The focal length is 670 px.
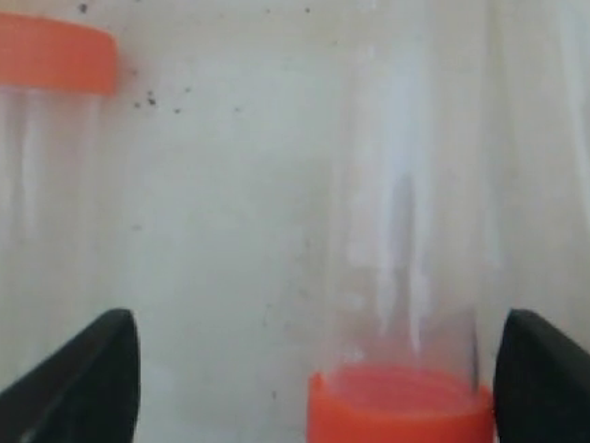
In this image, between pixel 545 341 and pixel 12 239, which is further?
pixel 12 239

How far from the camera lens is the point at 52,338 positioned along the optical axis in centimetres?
14.5

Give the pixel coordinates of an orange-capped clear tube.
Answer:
(404, 424)

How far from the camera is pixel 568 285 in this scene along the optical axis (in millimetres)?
136

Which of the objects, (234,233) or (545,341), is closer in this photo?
(545,341)

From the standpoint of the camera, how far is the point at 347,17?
0.138 m

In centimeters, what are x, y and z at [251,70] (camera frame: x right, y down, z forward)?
(-0.9, -3.2, 14.1)

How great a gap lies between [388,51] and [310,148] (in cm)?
2.6

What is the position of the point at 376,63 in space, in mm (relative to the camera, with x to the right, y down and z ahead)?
(17, -33, 138)

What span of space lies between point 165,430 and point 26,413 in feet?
0.216

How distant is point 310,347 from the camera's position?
0.468 feet

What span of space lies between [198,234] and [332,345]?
0.036 metres

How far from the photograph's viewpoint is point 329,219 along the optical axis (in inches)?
5.53

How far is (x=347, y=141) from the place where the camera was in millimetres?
139

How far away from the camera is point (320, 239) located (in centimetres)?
14.1

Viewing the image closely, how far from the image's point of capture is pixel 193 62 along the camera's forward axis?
14.1cm

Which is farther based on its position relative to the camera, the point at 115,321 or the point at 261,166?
the point at 261,166

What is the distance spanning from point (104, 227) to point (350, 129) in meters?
0.056
